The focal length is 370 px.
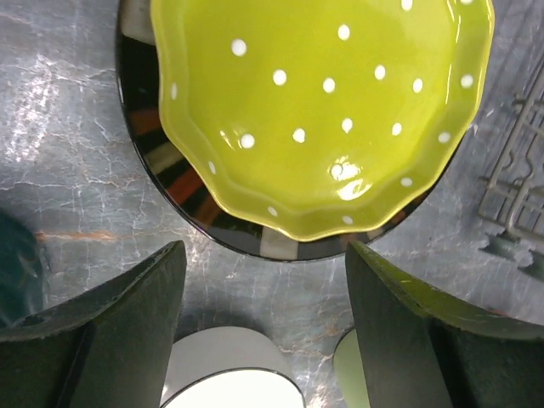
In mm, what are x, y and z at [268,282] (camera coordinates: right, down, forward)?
(-3, 56, 262)

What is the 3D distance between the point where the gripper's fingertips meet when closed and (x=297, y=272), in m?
0.125

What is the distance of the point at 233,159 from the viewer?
0.198 meters

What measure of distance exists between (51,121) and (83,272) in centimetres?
8.6

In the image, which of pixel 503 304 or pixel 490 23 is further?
pixel 503 304

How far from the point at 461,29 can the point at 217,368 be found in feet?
0.807

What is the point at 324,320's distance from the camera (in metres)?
0.294

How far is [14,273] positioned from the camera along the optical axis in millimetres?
155

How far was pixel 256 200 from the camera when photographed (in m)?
0.205

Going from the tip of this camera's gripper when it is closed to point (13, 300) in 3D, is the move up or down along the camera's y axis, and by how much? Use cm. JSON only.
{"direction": "down", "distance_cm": 1.9}

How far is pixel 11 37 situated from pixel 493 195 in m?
0.355

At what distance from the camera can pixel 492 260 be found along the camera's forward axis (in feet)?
1.146

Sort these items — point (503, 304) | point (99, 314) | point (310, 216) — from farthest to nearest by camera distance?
point (503, 304), point (310, 216), point (99, 314)

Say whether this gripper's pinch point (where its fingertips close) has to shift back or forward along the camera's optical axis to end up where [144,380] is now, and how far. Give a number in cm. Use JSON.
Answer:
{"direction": "back", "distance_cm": 4.9}

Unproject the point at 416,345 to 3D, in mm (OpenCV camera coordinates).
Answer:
(31, 31, 79)

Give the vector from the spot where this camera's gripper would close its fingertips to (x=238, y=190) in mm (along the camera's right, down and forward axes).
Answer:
(-16, -26, 51)

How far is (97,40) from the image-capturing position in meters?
0.180

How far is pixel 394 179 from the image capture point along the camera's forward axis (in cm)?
23.8

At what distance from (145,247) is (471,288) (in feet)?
0.989

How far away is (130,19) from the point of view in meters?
0.162

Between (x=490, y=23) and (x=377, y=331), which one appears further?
(x=490, y=23)

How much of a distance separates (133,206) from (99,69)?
75 mm

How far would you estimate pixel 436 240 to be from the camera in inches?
12.28

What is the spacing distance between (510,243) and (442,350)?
0.261 meters

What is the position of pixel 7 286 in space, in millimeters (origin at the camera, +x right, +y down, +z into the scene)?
(-106, 33, 145)

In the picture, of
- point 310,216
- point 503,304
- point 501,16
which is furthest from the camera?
point 503,304

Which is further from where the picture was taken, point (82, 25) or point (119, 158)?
point (119, 158)
